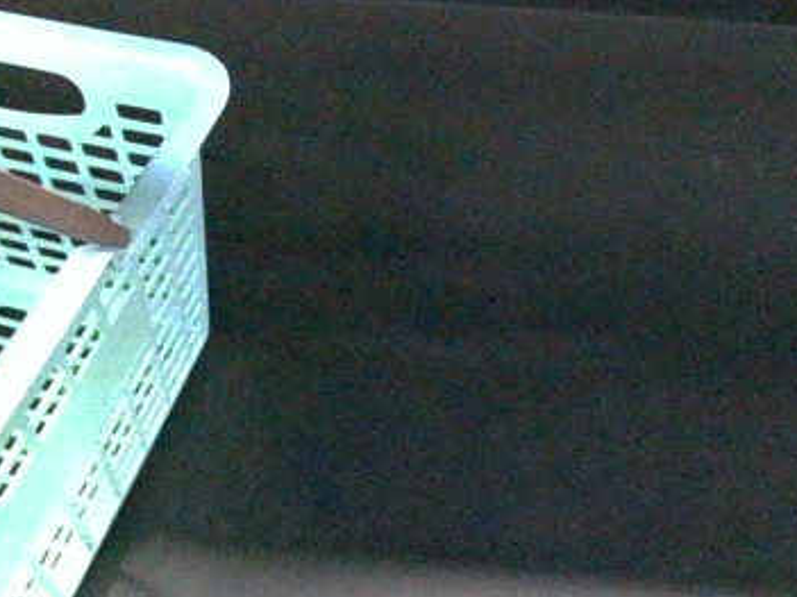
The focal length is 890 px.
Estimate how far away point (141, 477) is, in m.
0.487
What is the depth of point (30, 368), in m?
0.311
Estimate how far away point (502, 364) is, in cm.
57.1
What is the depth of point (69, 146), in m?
0.494
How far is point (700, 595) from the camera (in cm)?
48.7
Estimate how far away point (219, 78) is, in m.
0.428
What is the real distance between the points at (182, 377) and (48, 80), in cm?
18.4
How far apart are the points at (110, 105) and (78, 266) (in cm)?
16.9
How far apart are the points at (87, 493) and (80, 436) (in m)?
0.041
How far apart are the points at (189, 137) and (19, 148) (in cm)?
17.6
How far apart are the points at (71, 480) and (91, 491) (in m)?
0.032
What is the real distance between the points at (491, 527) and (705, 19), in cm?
55.3
